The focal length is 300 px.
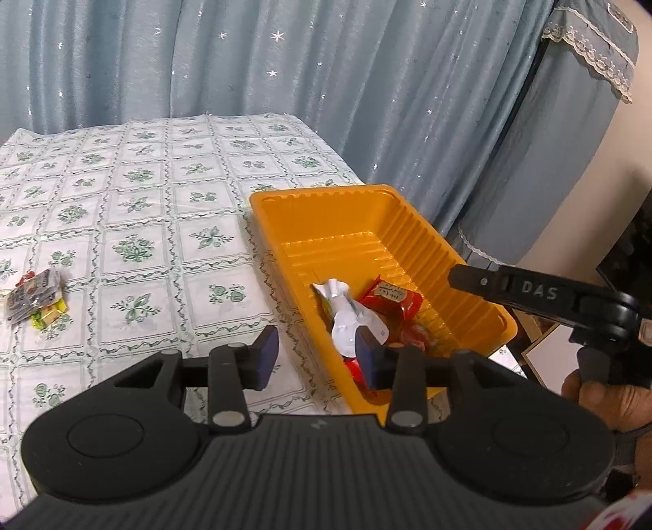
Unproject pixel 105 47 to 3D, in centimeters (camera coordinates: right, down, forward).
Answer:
(-51.3, -51.0, 46.1)

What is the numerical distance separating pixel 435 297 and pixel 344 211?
16.3cm

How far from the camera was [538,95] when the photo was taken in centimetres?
79.4

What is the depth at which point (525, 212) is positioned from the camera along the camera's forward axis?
1.027 metres

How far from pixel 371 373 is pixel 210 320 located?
0.219 m

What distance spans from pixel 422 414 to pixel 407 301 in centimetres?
26.4

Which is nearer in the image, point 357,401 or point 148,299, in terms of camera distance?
point 357,401

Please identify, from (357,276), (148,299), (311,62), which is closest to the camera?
(148,299)

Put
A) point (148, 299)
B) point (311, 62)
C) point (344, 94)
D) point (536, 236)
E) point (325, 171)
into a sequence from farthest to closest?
point (536, 236) → point (344, 94) → point (311, 62) → point (325, 171) → point (148, 299)

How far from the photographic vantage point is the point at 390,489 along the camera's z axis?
4.1cm

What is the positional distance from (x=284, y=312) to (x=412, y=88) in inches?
36.55

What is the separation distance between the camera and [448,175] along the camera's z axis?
3.996 feet

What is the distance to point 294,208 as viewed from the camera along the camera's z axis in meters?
0.365

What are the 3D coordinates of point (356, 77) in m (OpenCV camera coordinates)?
(0.119, -0.554, 0.814)

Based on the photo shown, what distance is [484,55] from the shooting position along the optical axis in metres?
0.840

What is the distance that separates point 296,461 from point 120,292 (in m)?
0.305

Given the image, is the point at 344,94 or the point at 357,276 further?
the point at 344,94

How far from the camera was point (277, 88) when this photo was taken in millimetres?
696

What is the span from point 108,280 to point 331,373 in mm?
258

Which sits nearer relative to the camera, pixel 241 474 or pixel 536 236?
pixel 241 474

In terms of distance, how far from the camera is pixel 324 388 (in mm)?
259

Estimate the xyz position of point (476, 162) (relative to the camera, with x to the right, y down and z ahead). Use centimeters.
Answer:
(68.2, -41.1, 113.6)

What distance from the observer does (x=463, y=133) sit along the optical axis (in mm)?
1072
